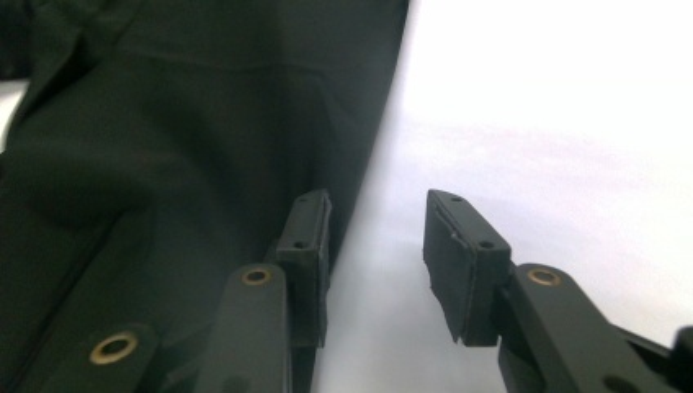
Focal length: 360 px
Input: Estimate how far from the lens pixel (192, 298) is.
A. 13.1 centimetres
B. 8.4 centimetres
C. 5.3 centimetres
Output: A
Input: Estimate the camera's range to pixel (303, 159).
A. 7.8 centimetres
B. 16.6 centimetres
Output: B
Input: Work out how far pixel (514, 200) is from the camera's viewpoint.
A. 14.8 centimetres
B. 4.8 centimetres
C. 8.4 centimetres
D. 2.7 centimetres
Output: A
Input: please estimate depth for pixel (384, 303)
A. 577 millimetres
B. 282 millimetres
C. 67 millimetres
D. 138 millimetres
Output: D
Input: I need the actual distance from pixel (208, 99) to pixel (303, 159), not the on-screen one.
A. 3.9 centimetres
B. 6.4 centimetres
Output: B
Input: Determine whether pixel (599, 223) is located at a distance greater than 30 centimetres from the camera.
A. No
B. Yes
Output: A
